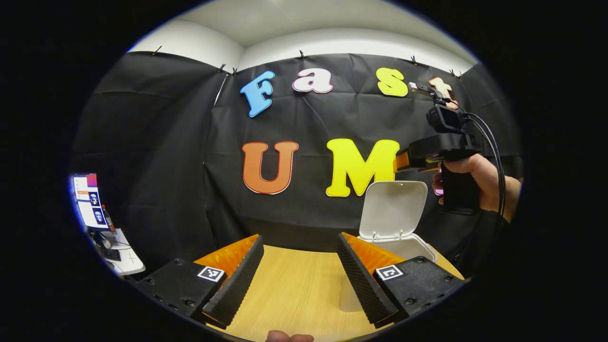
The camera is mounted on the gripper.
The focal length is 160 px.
Operator: I'm trying to figure out how much farther back the surface at 221,235 is than the white plastic garbage bin at 408,249. Any idea? In cm, please. Leave out the unit.
Robot: 38.9
Operator: What's the length of the vector from the surface at 221,235 to the white plastic garbage bin at 408,249? In cm, please. Leave out the unit.
Robot: 88.6
Operator: how far is it the surface at 340,82 to the surface at 342,272
In cm, please. Leave out the unit.
Robot: 102.2
Operator: Next, the distance between the surface at 255,210 and the surface at 197,125. In cm, please. Leave out the unit.
Robot: 64.4
Operator: Is the surface at 197,125 more distant from the camera than 150 centimeters?
Robot: No.
Operator: Tell me by how much the surface at 255,210 is farther from the camera than the surface at 342,272. In cm, please. Leave out the unit.
Robot: 22.0
Operator: Next, the distance between the surface at 346,63 and the surface at 210,190. In cm, please. Leave out the unit.
Robot: 109.6
